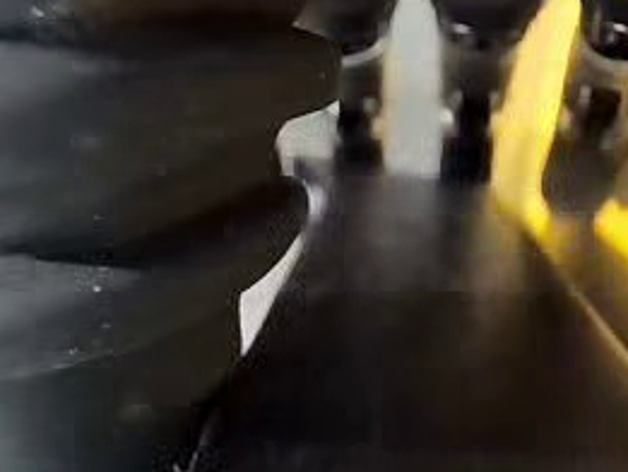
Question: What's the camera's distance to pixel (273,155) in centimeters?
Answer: about 7.0 cm

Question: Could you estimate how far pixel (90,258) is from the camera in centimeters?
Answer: about 5.6 cm

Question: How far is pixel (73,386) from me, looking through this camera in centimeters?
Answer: about 5.9 cm

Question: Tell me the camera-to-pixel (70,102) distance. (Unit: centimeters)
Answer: about 4.9 cm

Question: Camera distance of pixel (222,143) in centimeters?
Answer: about 5.9 cm

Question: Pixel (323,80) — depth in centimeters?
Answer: about 6.6 cm

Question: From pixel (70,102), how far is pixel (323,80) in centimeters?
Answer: about 2.5 cm

